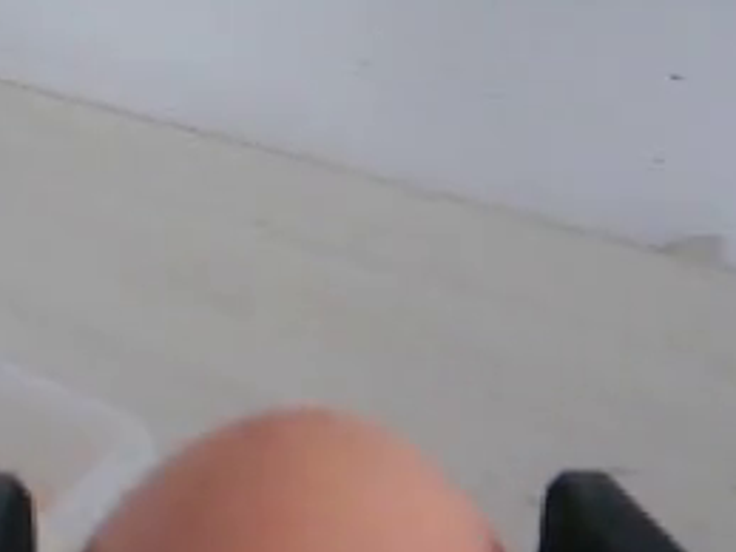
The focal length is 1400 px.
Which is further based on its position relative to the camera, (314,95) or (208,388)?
(314,95)

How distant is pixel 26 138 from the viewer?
566mm

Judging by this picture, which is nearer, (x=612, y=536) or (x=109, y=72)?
(x=612, y=536)

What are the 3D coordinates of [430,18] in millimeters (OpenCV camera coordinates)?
(22, -92, 498)

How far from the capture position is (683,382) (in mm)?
425

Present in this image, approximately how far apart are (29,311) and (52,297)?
0.010 m

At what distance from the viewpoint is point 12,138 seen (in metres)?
0.566

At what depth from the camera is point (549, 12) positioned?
1.554 ft

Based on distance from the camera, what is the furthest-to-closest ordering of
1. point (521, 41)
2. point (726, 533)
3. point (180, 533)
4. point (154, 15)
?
point (154, 15)
point (521, 41)
point (726, 533)
point (180, 533)

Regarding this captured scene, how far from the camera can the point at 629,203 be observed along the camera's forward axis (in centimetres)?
49.6

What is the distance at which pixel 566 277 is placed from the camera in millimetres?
474

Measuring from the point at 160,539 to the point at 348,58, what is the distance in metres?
0.436

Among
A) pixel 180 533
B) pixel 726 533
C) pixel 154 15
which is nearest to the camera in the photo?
pixel 180 533

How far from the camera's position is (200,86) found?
568mm

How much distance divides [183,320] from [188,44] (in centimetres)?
15.0

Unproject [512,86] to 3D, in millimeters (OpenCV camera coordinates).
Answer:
(51, -67, 496)

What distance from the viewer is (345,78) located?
1.737 feet

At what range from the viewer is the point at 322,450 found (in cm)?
10.6

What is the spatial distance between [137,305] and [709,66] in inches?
7.94

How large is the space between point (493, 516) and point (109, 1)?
29.7 cm

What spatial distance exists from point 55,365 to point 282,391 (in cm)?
7.3

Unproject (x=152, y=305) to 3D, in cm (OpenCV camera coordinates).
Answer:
(-7.2, 1.0, 46.2)

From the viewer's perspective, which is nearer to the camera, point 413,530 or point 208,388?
point 413,530
